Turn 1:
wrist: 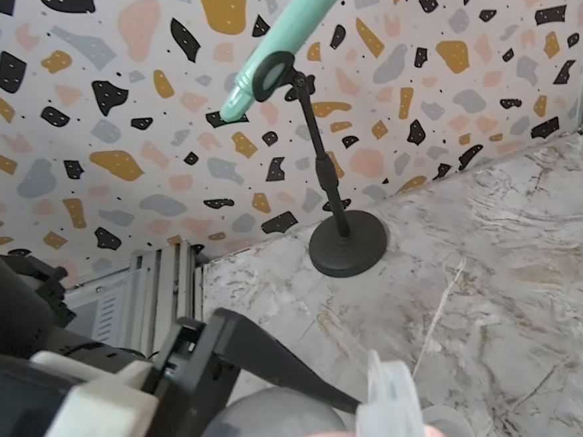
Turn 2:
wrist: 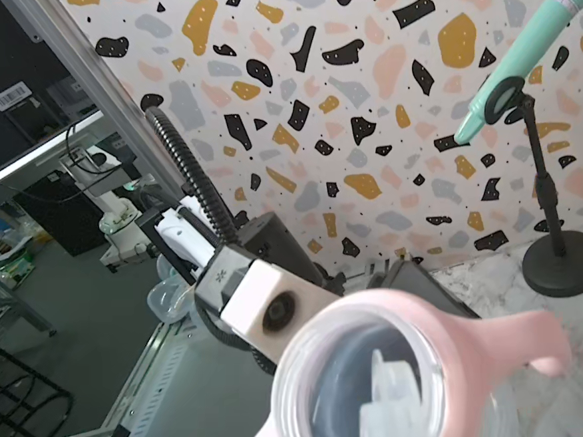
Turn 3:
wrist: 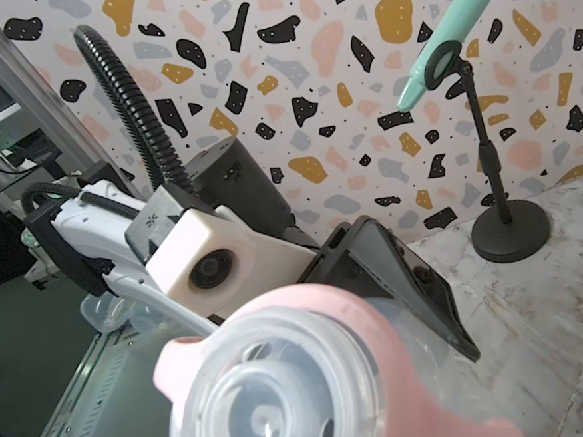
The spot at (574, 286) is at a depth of forty-nine centimetres.
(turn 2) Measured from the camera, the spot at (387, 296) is fourteen centimetres away.
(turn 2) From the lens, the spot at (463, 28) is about fifty-seven centimetres away.
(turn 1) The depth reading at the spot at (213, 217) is seventy-six centimetres.
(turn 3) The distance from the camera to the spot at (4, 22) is sixty-eight centimetres.
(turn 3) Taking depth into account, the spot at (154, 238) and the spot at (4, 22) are sixty-one centimetres apart.
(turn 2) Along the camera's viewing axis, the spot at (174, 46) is sixty-nine centimetres out.
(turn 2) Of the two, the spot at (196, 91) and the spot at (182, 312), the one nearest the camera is the spot at (196, 91).
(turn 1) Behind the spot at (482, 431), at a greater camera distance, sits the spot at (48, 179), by twenty-eight centimetres.
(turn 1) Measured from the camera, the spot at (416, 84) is sixty-six centimetres away.
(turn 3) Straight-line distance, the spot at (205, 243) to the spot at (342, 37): fifty-two centimetres.
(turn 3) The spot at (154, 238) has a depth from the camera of twenty centimetres.
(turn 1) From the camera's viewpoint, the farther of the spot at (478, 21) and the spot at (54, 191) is the spot at (54, 191).
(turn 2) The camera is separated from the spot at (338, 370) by fourteen centimetres.
